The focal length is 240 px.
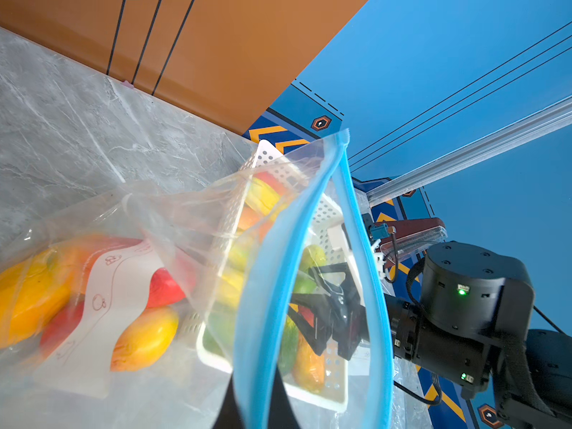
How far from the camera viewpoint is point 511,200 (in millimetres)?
704

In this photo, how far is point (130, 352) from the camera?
0.735 ft

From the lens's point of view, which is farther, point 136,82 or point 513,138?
point 513,138

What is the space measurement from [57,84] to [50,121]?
0.061 meters

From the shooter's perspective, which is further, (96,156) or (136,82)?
(136,82)

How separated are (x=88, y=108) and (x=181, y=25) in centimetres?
17.4

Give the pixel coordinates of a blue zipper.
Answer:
(270, 297)

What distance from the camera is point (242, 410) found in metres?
0.060

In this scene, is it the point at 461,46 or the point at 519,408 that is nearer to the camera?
the point at 519,408

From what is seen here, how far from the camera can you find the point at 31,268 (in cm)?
19.3

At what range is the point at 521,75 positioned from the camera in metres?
0.549

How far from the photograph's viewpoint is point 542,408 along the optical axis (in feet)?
0.679

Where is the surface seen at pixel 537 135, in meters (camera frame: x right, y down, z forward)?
(0.621, -0.185, 0.680)

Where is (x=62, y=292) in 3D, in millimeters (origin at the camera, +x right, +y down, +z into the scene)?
(-208, 68, 199)

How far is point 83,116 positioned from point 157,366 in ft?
1.069

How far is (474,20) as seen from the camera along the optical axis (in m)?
0.422

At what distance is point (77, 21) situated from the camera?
29.5 cm

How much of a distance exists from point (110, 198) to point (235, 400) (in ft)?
1.049
